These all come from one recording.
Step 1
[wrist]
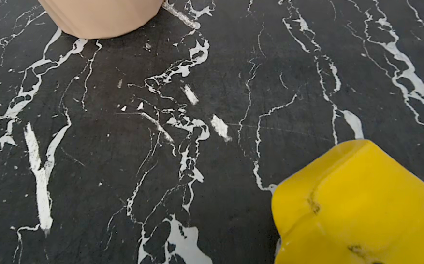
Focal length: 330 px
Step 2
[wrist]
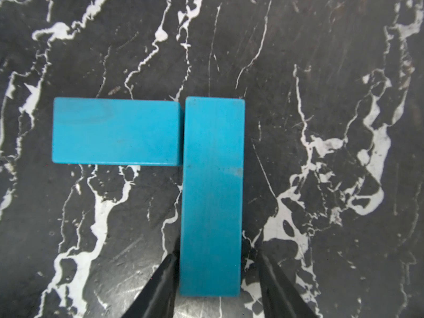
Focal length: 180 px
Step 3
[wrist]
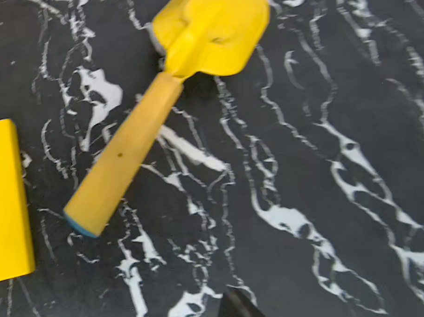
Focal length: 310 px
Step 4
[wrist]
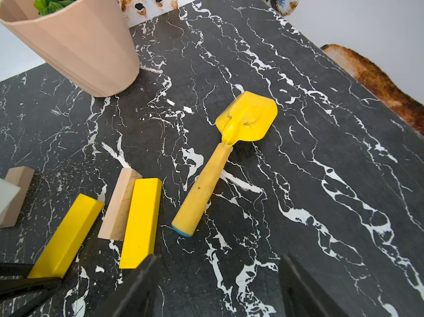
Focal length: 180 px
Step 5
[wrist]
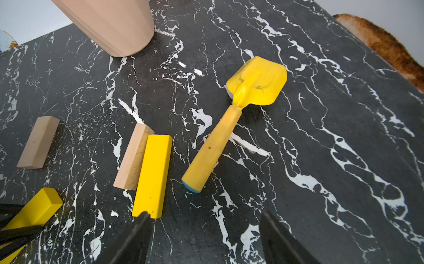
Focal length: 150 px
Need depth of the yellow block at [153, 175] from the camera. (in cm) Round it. 17
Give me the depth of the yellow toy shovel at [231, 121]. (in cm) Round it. 17
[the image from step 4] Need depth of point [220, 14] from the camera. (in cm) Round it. 37
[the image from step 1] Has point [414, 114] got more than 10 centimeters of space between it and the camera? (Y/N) Y
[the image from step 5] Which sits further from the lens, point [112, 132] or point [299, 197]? point [112, 132]
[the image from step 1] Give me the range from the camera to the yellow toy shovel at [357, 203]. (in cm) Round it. 16
